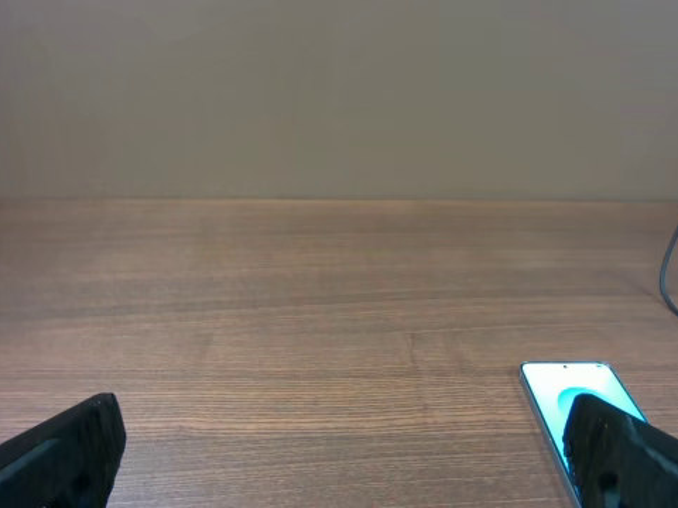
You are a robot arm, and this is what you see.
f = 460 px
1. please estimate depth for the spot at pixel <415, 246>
0.521 meters
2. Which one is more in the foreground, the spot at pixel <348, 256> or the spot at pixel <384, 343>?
the spot at pixel <384, 343>
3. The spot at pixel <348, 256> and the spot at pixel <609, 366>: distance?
0.265 meters
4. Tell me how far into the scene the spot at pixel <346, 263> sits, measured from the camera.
0.488 meters
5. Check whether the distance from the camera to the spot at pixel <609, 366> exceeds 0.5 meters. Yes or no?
no
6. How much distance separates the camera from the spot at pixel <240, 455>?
0.284 meters
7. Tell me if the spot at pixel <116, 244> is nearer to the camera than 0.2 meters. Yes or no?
no
